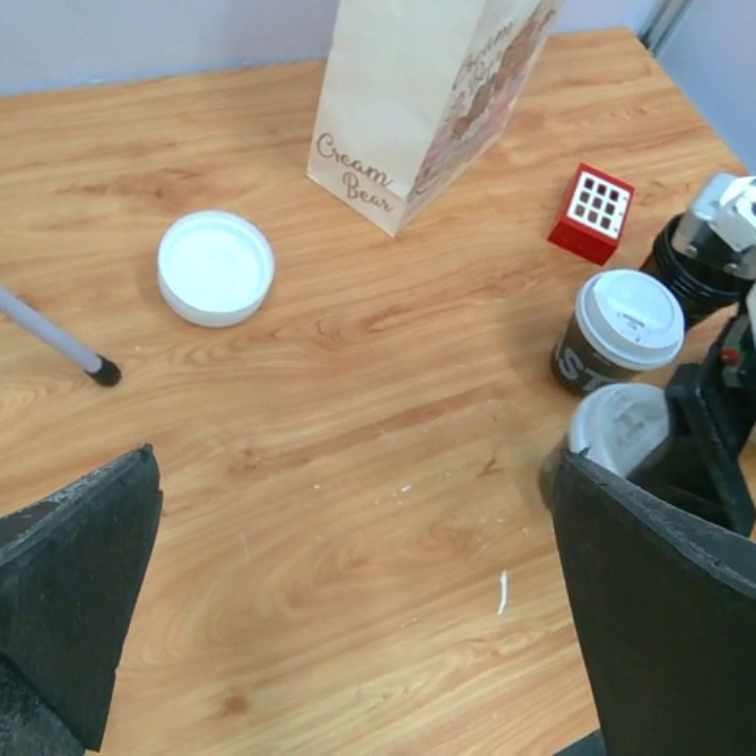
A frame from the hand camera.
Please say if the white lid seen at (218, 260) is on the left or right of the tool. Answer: left
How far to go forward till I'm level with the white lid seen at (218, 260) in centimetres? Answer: 34.9 cm
